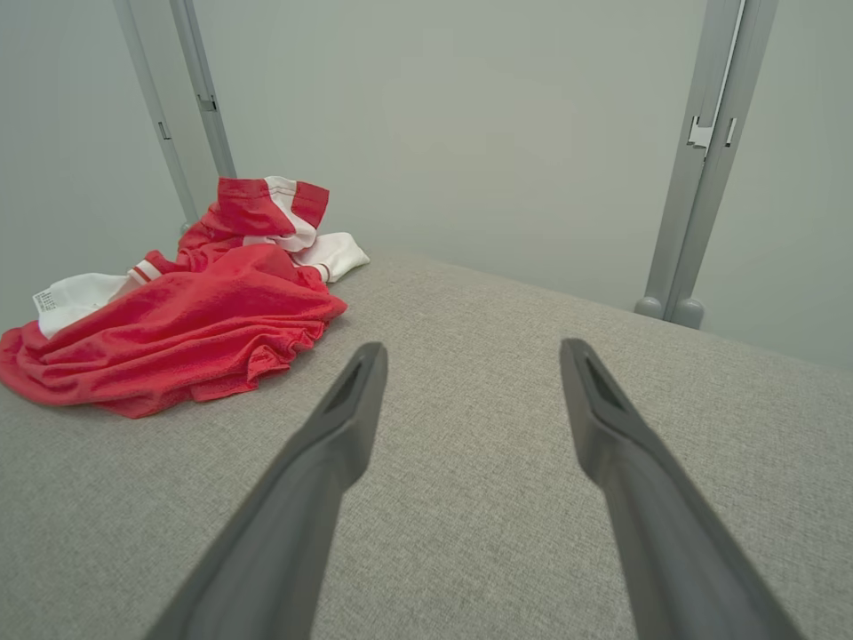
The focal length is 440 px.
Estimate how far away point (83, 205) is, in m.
0.807
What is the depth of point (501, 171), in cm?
69.1
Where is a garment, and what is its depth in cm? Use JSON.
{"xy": [181, 329], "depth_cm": 31.0}
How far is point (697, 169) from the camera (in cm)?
56.4
